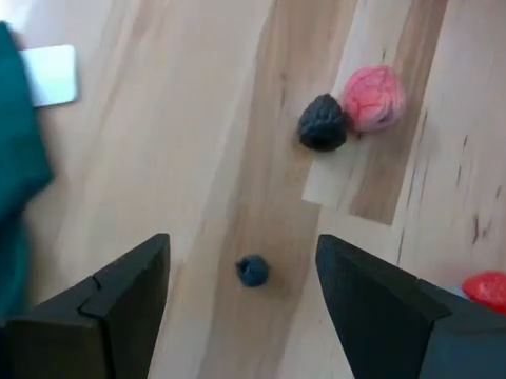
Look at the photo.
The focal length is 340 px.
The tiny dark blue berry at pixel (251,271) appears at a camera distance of 15.9 centimetres.
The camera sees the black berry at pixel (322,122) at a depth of 15.6 centimetres.
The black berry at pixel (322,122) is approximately 2.3 centimetres in width.
